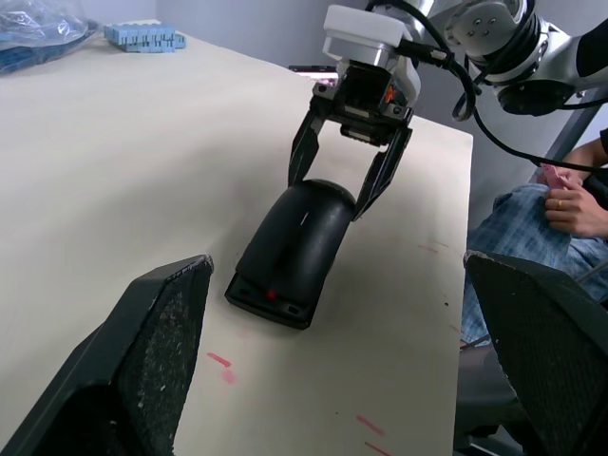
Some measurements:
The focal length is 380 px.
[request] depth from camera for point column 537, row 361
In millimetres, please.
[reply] 73
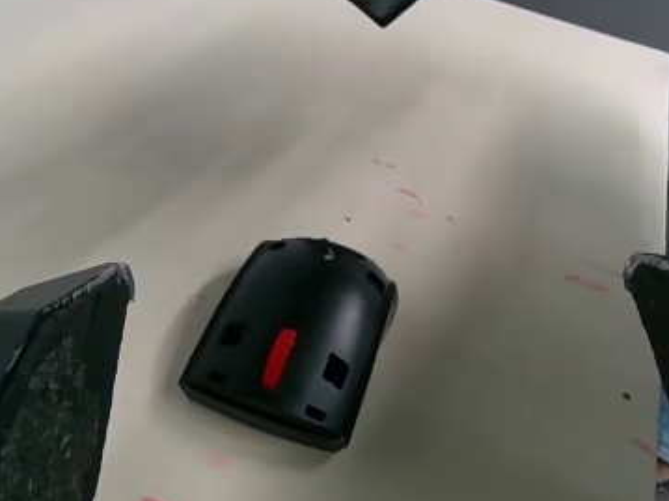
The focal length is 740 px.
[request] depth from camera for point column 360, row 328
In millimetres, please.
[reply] 266
